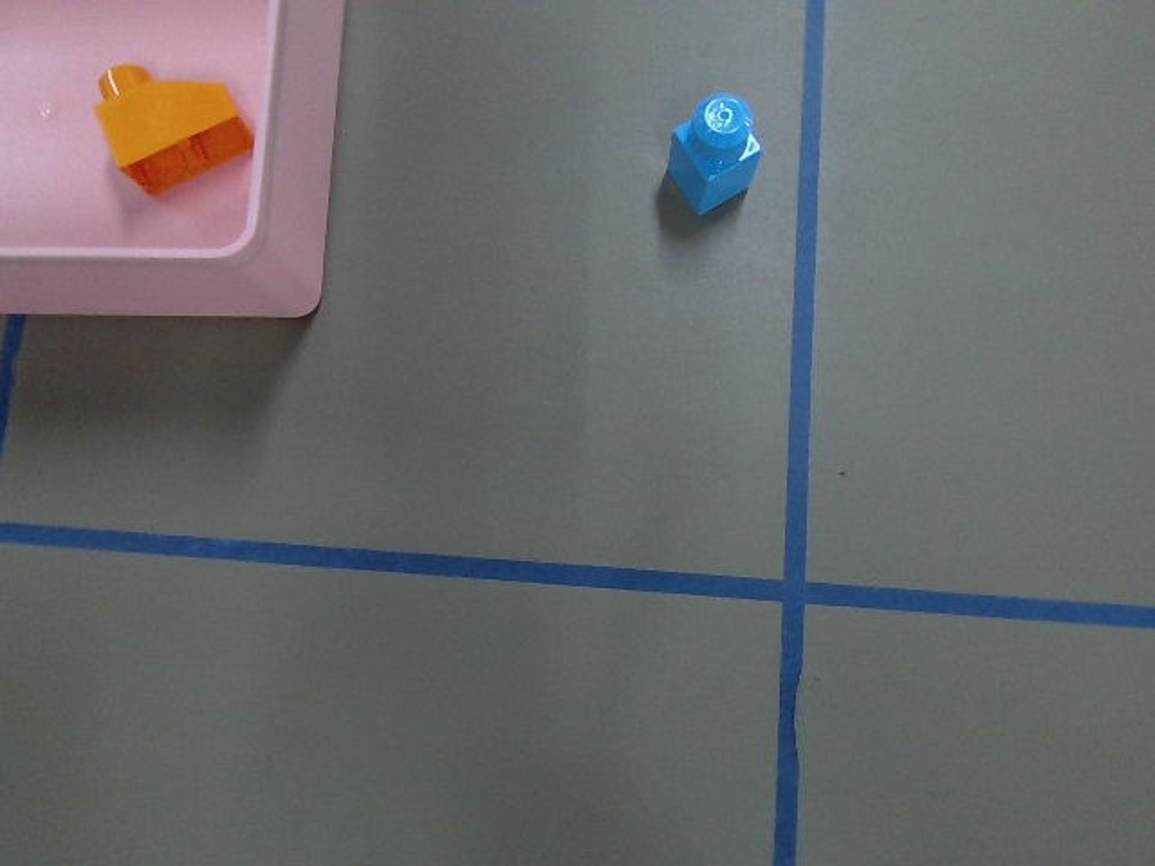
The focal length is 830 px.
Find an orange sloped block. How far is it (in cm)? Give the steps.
Pixel: (170, 130)
Edges: (108, 143), (224, 88)
Size in the image = √((224 - 108)² + (143 - 88)²) = 128 px
Real size ≈ 6.1 cm
Distance from the camera = focal length × real size / size in the image = 830 × 6.1 / 128 = 39.6 cm
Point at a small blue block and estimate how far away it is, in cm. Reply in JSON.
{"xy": [715, 152], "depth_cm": 37.8}
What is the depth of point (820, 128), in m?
0.429
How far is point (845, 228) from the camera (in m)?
0.418
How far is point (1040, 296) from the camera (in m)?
0.409
